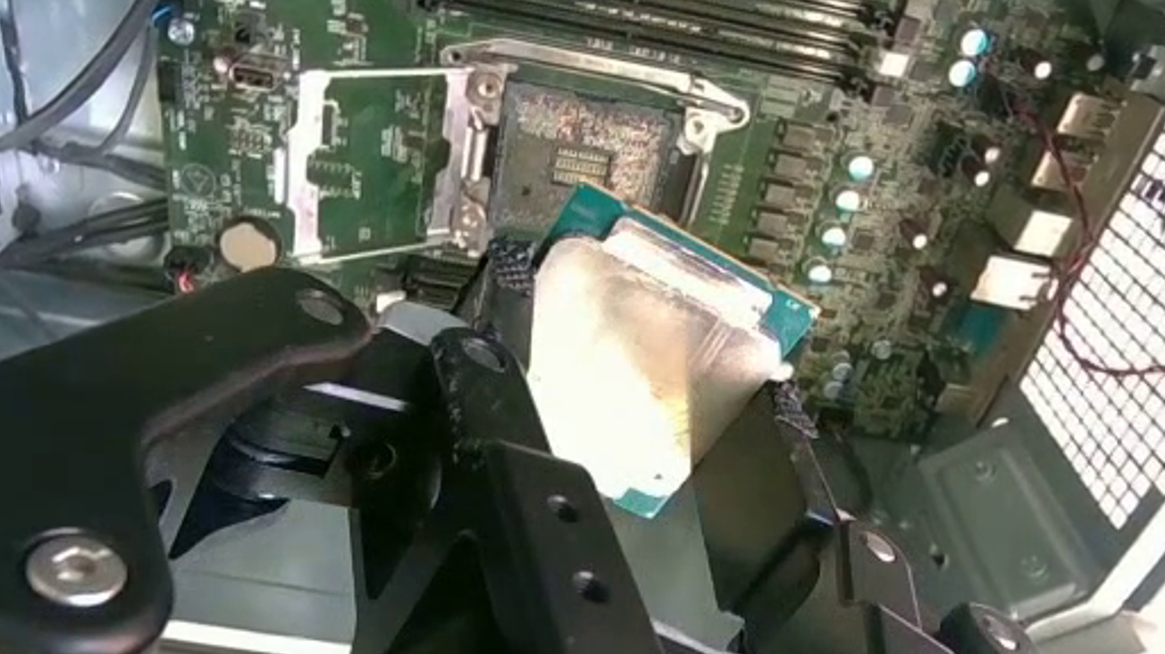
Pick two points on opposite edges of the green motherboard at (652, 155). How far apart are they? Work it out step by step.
Actual size ~ 29.3 cm
Edges: (169, 155), (1034, 155)
Apparent size = 1034 - 169 = 865 px
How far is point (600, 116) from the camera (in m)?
0.297
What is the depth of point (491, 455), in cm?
9.0
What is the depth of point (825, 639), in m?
0.102
